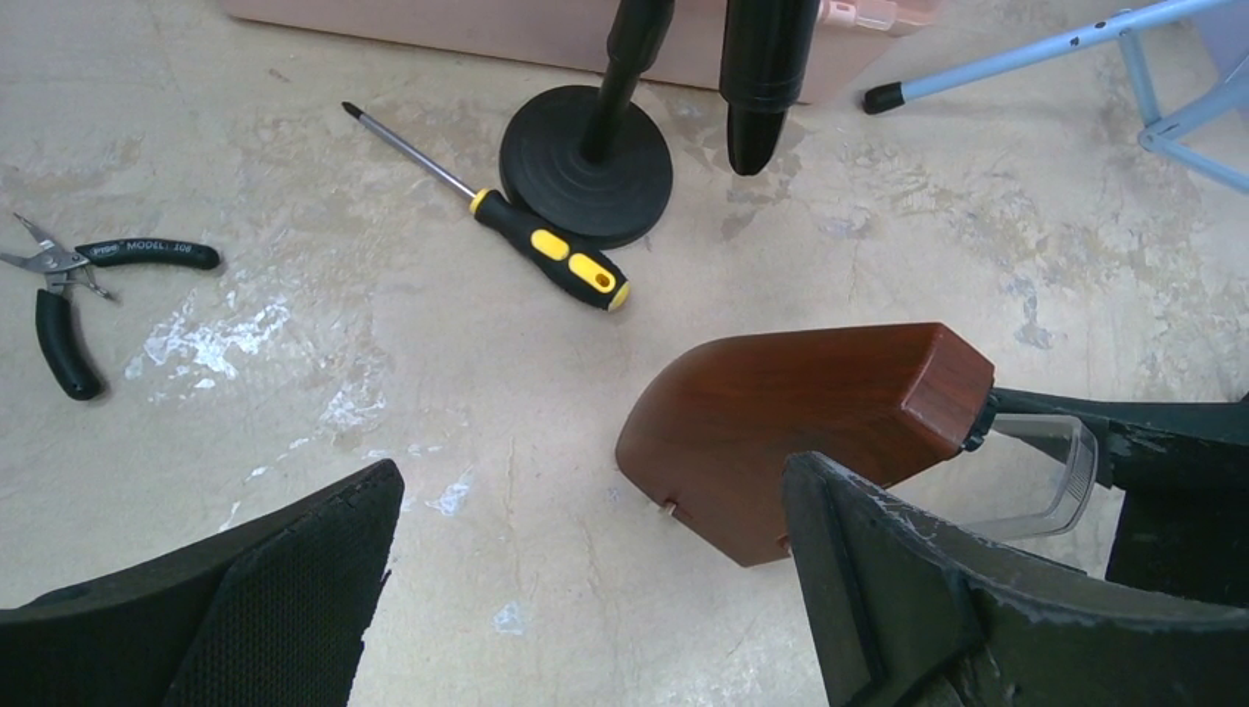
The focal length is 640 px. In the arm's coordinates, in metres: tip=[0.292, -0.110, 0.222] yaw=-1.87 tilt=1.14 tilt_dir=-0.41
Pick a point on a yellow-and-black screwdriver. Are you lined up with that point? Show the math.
Yellow-and-black screwdriver: at (579, 268)
Spot straight below the gripper: (519, 514)
Gap right in the picture ≈ 0.022 m
Gap up in the picture ≈ 0.132 m
Picture right, in the arm's axes = (cos(yaw), sin(yaw)) = (cos(-1.87), sin(-1.87)) = (-0.295, -0.956)
Picture up, in the arm's axes = (-sin(yaw), cos(yaw)) = (0.956, -0.295)
Move = gap right × picture right + gap up × picture up = 0.022 × (-0.295, -0.956) + 0.132 × (0.956, -0.295) = (0.120, -0.060) m
New position = tip + move = (0.292, -0.110) + (0.120, -0.060) = (0.412, -0.170) m
Distance to move = √(0.120² + (-0.060)²) = 0.134 m
Lined up (within 0.02 m)? 0.134 ≥ 0.02, so no
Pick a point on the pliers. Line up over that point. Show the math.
Pliers: at (58, 264)
Spot straight below the gripper: (519, 514)
Gap right in the picture ≈ -0.232 m
Gap up in the picture ≈ 0.112 m
Picture right, in the arm's axes = (cos(yaw), sin(yaw)) = (cos(-1.87), sin(-1.87)) = (-0.295, -0.956)
Picture up, in the arm's axes = (-sin(yaw), cos(yaw)) = (0.956, -0.295)
Move = gap right × picture right + gap up × picture up = -0.232 × (-0.295, -0.956) + 0.112 × (0.956, -0.295) = (0.176, 0.189) m
New position = tip + move = (0.292, -0.110) + (0.176, 0.189) = (0.468, 0.079) m
Distance to move = √(0.176² + 0.189²) = 0.258 m
Lined up before the move (within 0.02 m)? 0.258 ≥ 0.02, so no
